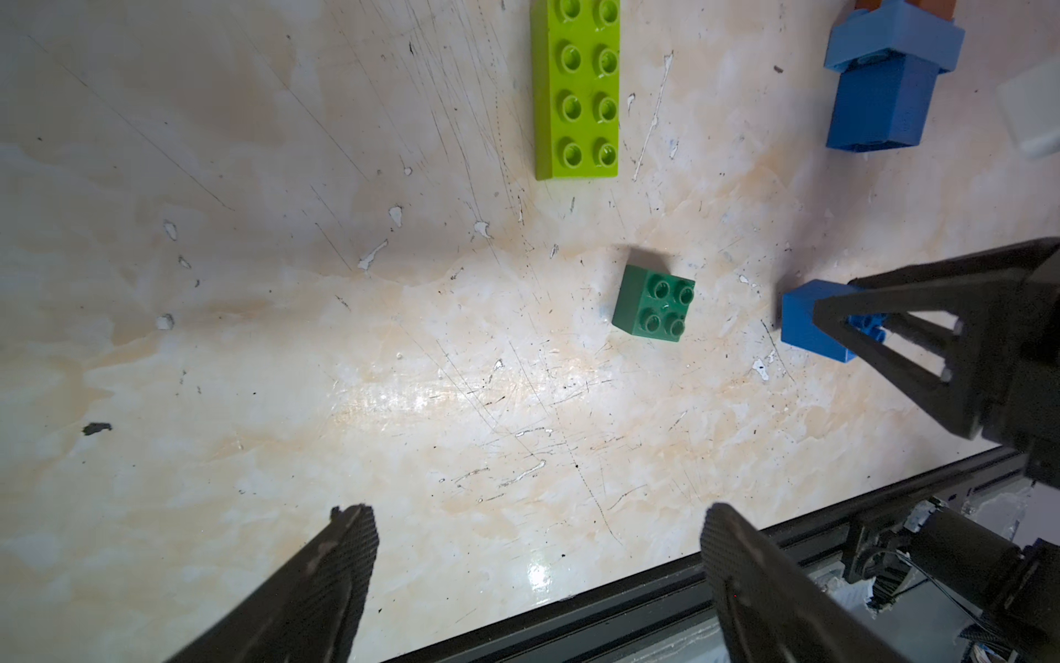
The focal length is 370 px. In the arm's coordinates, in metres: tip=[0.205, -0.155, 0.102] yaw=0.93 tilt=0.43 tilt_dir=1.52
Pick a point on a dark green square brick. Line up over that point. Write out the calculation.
Dark green square brick: at (653, 304)
Where the gripper would land: (465, 385)
Gap right in the picture ≈ 0.092 m
Gap up in the picture ≈ 0.035 m
Picture right, in the arm's axes = (cos(yaw), sin(yaw)) = (cos(0.93), sin(0.93)) = (0.598, 0.802)
Picture up, in the arm's axes = (-sin(yaw), cos(yaw)) = (-0.802, 0.598)
Move = gap right × picture right + gap up × picture up = 0.092 × (0.598, 0.802) + 0.035 × (-0.802, 0.598) = (0.027, 0.095) m
Target = tip + move = (0.205, -0.155) + (0.027, 0.095) = (0.232, -0.060) m
Distance to move = √(0.027² + 0.095²) = 0.099 m
Lined up before moving (within 0.02 m)? 0.099 ≥ 0.02, so no
